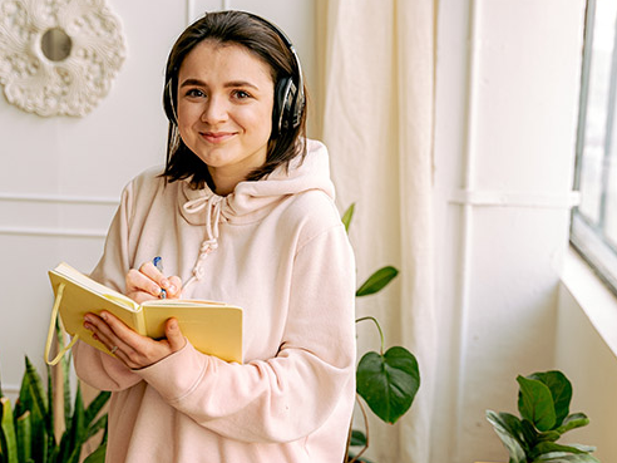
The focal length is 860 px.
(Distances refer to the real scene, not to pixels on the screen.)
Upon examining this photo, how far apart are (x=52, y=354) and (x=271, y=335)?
0.62 metres

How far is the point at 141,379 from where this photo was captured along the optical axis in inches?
54.4

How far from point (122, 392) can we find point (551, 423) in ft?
3.45

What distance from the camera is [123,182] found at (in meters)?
3.16

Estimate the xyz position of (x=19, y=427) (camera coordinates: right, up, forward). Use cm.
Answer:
(-76, -52, 226)

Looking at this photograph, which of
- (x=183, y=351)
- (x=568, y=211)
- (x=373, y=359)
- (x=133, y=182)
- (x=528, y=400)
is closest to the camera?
(x=183, y=351)

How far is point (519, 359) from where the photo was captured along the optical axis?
2948 mm

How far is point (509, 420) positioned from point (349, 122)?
3.88 ft

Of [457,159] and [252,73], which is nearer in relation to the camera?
[252,73]

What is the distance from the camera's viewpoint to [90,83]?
309 centimetres

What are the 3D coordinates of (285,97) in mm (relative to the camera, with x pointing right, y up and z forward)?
(-36, 209, 1348)

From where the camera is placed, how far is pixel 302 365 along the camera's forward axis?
1.31 m

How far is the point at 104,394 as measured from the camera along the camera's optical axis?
2364mm

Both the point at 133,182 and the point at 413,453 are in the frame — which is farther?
the point at 413,453

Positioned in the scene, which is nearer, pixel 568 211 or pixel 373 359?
pixel 373 359

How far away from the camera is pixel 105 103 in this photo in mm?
3109

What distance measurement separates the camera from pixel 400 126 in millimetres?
2833

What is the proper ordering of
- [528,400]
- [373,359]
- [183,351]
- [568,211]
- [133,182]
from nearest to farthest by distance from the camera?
[183,351] < [133,182] < [528,400] < [373,359] < [568,211]

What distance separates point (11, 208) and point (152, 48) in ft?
2.62

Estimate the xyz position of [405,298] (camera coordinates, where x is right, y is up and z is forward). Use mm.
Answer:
(322, -220, 2875)

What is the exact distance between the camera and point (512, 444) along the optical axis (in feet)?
6.55

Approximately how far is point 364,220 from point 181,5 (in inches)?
39.2

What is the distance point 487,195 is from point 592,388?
2.55 ft
